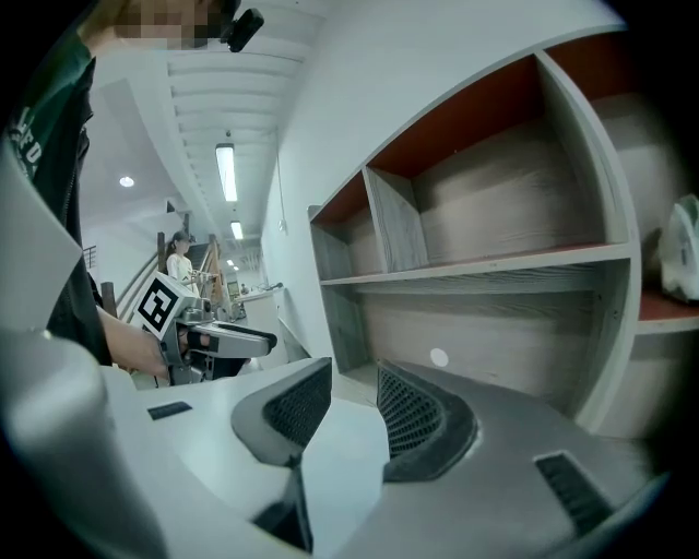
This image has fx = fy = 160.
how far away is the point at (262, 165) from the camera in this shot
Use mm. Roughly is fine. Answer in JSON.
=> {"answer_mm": 2065}
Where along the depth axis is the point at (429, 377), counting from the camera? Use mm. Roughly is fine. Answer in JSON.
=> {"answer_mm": 72}
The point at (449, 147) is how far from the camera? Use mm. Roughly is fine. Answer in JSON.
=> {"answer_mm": 224}
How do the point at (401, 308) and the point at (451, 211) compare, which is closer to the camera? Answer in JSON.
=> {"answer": "point at (451, 211)"}
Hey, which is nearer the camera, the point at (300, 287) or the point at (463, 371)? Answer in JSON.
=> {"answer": "point at (463, 371)"}
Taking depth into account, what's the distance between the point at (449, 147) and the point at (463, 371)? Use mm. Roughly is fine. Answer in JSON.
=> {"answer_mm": 457}
